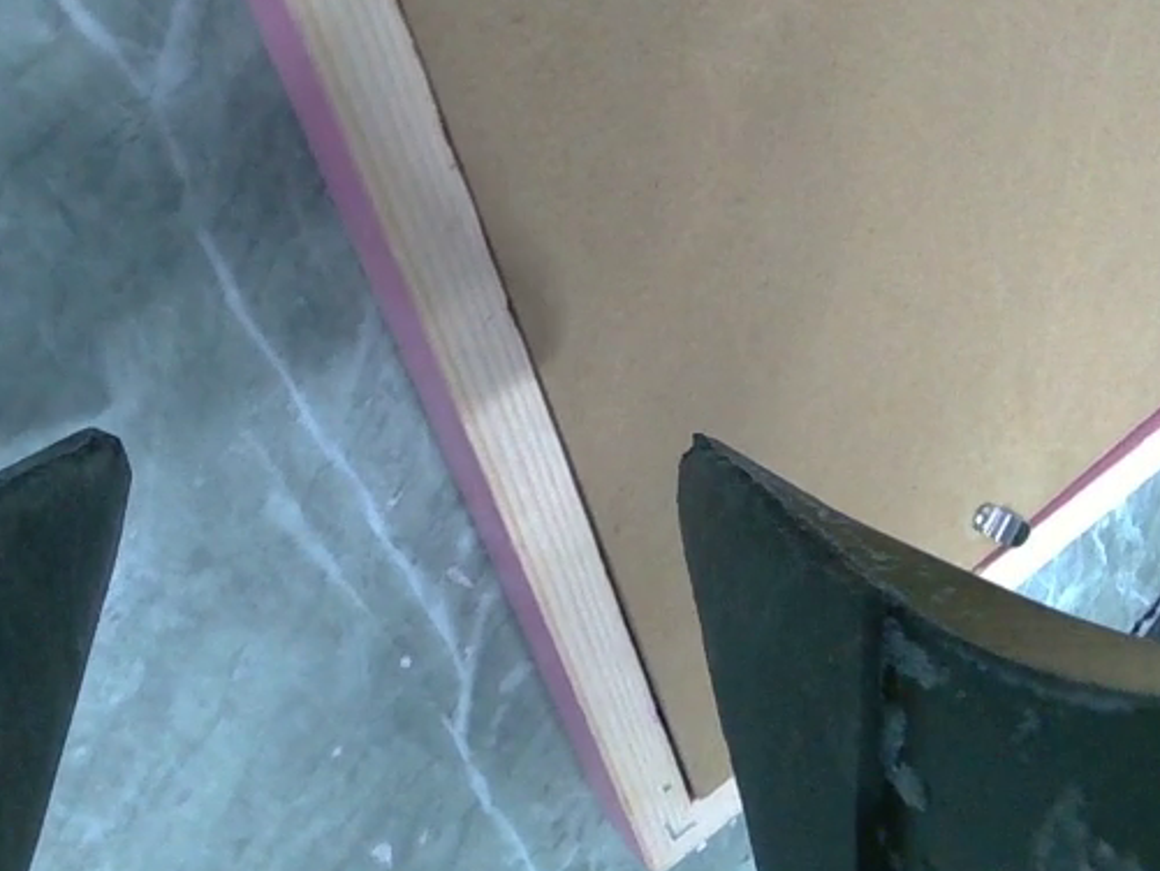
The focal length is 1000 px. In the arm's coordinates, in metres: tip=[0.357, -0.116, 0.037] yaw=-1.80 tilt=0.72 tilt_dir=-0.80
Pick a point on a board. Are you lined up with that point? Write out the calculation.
Board: at (853, 93)
Going straight down, the gripper lands at: (325, 383)
Offset right in the picture: about 0.101 m
Offset up in the picture: about 0.049 m
Picture right, in the arm's axes = (cos(yaw), sin(yaw)) = (cos(-1.80), sin(-1.80)) = (-0.227, -0.974)
Picture up, in the arm's axes = (-sin(yaw), cos(yaw)) = (0.974, -0.227)
Move = offset right * picture right + offset up * picture up = 0.101 * (-0.227, -0.974) + 0.049 * (0.974, -0.227) = (0.025, -0.109) m
Target = tip + move = (0.357, -0.116) + (0.025, -0.109) = (0.382, -0.225) m
Distance to move = sqrt(0.025^2 + (-0.109)^2) = 0.112 m
Lined up (within 0.02 m)? 0.112 >= 0.02, so no
